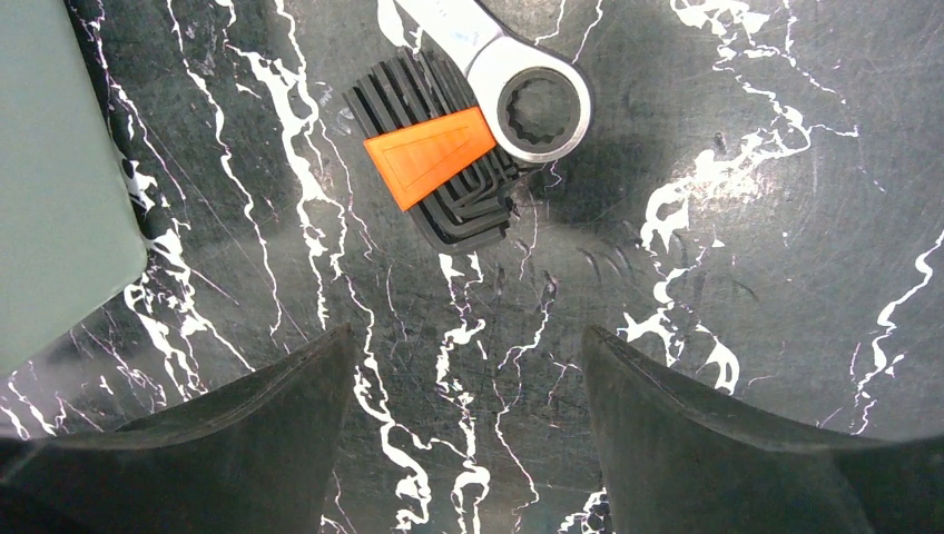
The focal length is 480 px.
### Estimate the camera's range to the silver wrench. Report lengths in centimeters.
Approximately 16.2 centimeters.

